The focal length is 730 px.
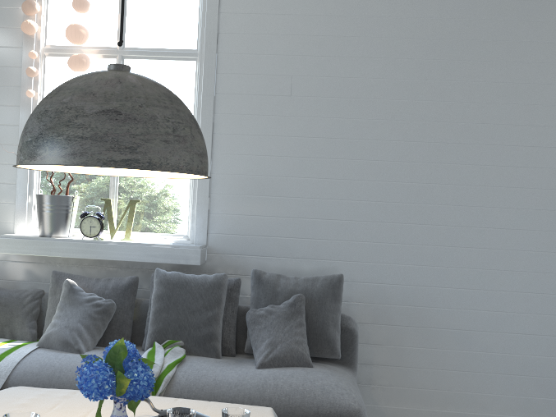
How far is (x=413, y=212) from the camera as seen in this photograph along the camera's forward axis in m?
5.33

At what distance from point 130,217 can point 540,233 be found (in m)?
2.94

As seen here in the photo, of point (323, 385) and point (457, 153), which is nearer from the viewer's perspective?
point (323, 385)

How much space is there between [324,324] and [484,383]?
1.36m

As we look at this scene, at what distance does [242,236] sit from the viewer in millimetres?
5369

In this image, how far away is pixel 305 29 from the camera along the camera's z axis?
536 cm

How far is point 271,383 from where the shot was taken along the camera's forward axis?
13.6 feet

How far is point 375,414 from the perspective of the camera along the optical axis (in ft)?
17.4

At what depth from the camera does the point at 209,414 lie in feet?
8.95

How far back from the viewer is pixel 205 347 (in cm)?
465

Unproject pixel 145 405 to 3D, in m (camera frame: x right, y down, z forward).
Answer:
(-0.52, 0.77, 2.81)

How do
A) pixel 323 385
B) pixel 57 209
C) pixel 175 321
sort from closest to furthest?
pixel 323 385
pixel 175 321
pixel 57 209

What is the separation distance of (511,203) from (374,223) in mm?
966

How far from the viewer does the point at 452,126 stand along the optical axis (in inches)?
210

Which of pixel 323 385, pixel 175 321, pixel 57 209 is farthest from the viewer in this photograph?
pixel 57 209

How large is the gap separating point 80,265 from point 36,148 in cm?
357

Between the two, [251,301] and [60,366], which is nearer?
[60,366]

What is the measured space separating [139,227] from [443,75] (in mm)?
2492

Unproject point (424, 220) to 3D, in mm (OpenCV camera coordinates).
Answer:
(1048, 87, 5327)

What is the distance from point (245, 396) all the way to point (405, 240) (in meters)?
1.88

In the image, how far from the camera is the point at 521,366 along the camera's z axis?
17.4ft

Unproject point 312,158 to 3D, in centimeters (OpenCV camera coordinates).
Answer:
(25, -37, 536)

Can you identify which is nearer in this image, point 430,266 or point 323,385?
point 323,385
